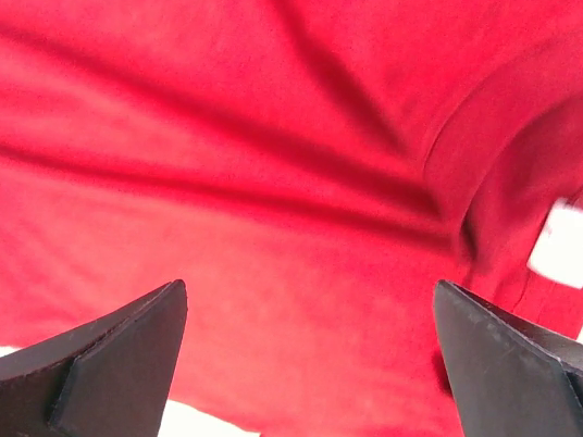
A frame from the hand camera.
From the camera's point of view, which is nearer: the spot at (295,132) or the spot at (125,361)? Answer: the spot at (125,361)
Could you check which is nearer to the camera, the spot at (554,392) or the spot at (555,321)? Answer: the spot at (554,392)
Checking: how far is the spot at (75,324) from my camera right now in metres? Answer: 0.38 m
